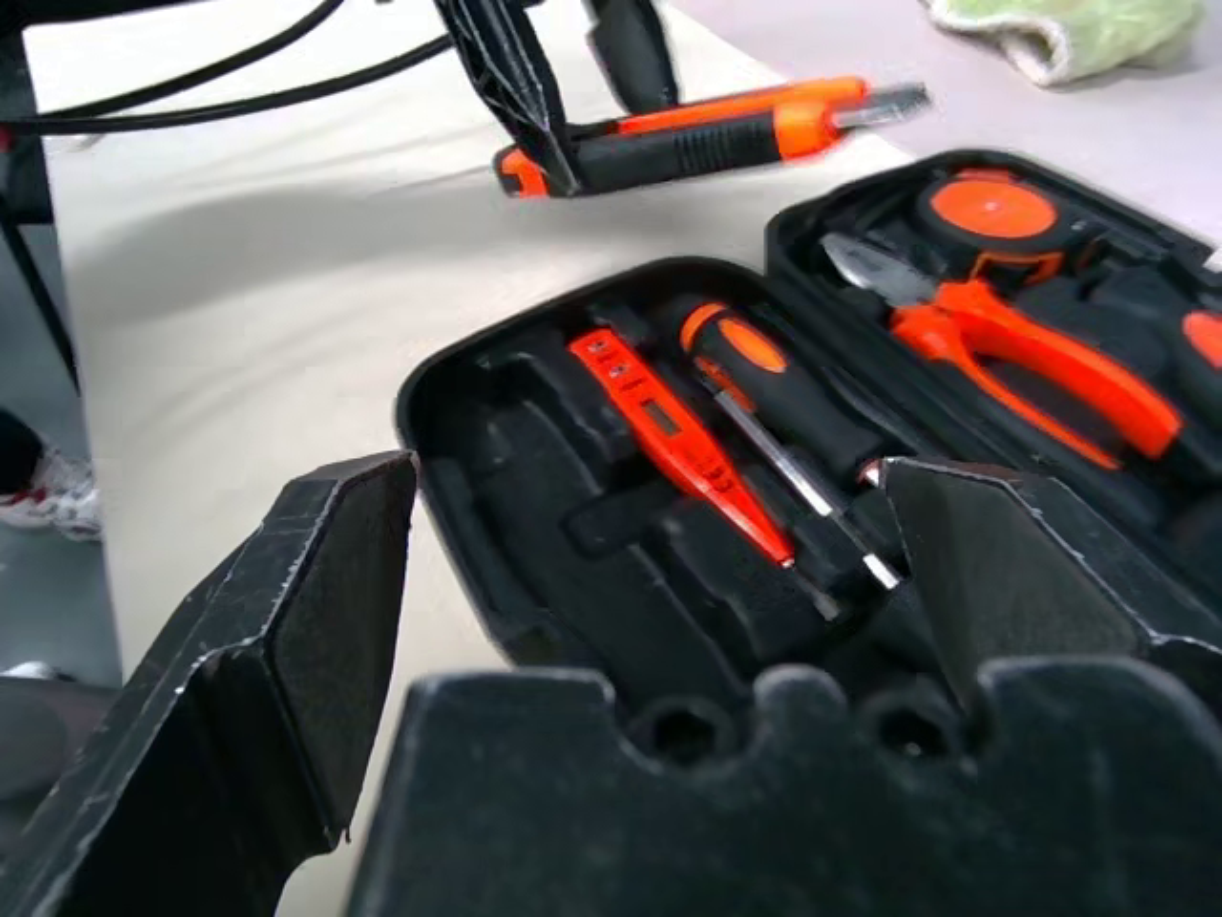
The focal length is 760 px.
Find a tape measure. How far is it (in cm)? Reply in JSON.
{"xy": [974, 201], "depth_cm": 29.0}
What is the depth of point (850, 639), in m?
0.197
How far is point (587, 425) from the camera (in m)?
0.236
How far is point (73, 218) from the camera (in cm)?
34.9
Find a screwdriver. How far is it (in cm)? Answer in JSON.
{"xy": [766, 383], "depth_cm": 23.9}
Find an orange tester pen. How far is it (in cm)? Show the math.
Position in the image: (659, 430)
Opposite edges: (659, 469), (708, 430)
Size in pixels = sqrt((708 - 659)^2 + (469 - 430)^2) = 63 px
Actual size: about 2.0 cm
Depth = focal length * actual size / size in pixels = 760 * 2.0 / 63 = 24.1 cm
